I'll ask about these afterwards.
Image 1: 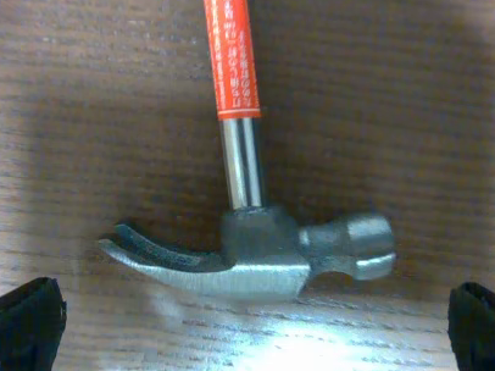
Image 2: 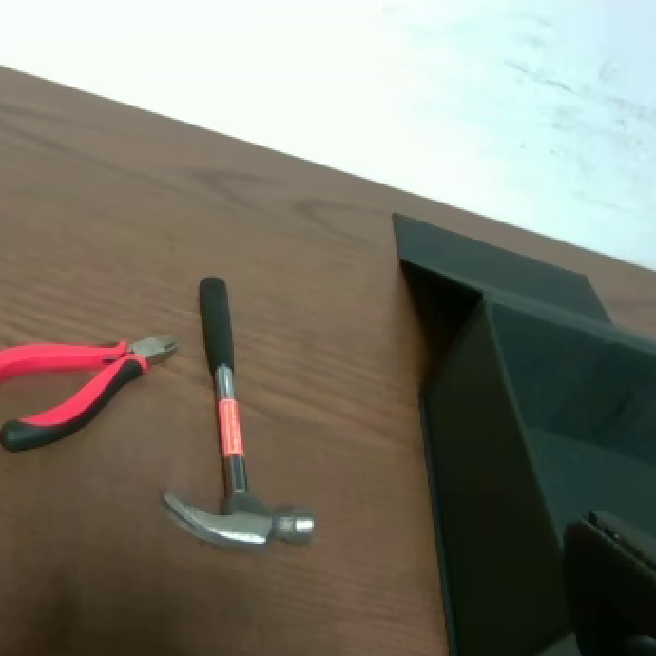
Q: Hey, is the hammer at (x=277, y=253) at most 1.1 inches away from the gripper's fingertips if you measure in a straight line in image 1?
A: yes
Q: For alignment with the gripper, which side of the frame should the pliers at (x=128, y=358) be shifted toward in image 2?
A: right
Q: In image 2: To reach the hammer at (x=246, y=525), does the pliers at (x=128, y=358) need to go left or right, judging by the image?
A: right
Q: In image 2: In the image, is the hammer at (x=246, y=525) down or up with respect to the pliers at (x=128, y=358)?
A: down
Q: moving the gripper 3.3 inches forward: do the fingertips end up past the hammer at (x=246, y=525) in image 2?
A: no
